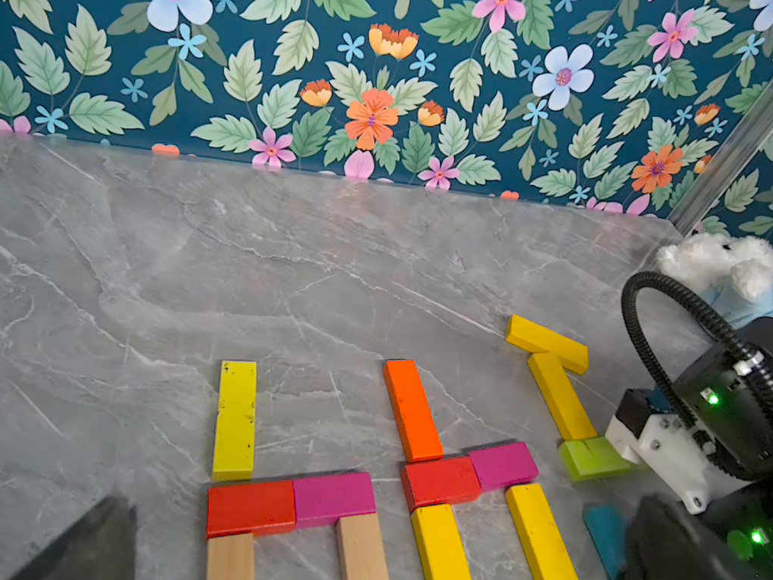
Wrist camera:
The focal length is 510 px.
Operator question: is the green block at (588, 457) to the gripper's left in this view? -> no
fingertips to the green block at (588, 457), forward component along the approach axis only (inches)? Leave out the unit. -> 10.6
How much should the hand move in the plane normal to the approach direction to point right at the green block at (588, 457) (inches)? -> right by 7.0, down by 11.8
